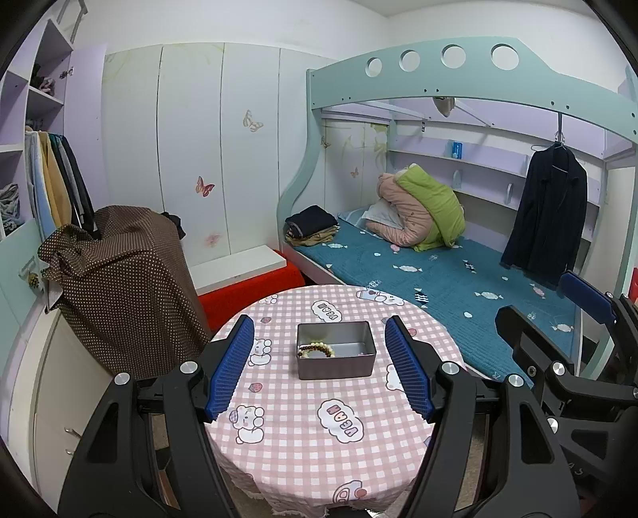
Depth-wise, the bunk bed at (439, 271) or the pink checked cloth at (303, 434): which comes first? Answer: The pink checked cloth
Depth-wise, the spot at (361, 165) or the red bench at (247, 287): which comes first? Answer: The red bench at (247, 287)
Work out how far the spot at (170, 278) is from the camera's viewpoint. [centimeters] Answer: 70.6 cm
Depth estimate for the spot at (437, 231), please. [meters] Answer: 1.492 m
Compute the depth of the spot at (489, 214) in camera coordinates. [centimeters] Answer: 153.3 cm
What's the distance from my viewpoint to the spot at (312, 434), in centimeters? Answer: 32.0 cm
